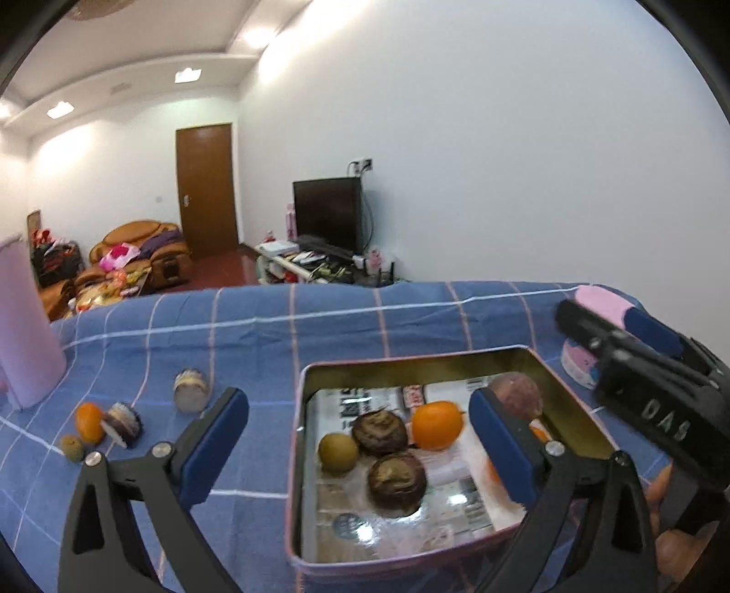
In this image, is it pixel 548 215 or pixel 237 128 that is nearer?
pixel 548 215

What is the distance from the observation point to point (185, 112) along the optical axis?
2.710 metres

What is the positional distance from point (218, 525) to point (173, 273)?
127.61 inches

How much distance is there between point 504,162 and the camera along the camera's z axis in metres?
0.853

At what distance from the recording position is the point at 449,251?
121.4 centimetres

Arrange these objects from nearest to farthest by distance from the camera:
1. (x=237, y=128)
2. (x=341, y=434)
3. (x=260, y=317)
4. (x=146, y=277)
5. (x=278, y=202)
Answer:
(x=341, y=434) < (x=260, y=317) < (x=146, y=277) < (x=278, y=202) < (x=237, y=128)

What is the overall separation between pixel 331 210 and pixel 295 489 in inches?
65.59

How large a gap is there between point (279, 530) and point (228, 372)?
0.542 feet

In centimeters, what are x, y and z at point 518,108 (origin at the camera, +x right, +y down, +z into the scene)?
(60.9, -76.3, 70.5)

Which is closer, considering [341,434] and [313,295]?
[341,434]

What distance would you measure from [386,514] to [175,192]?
4.378 meters

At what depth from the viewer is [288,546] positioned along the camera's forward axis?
8.6 cm

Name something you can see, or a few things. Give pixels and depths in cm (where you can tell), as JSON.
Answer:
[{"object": "small jar", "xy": [190, 389], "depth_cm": 20.7}, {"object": "rectangular tin tray", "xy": [413, 361], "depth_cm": 21.9}, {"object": "small green fruit", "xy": [73, 447]}, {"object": "yellow-green fruit", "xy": [337, 451], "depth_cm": 16.4}, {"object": "cut dark fruit", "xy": [121, 424]}, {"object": "purple-brown fruit", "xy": [518, 394], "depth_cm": 17.3}]

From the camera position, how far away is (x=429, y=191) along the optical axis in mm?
1201

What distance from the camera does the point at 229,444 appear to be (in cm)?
8.7

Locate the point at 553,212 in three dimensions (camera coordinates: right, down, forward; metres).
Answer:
(0.697, -0.354, 0.765)

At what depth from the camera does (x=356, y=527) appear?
131 mm

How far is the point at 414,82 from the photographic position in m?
1.014
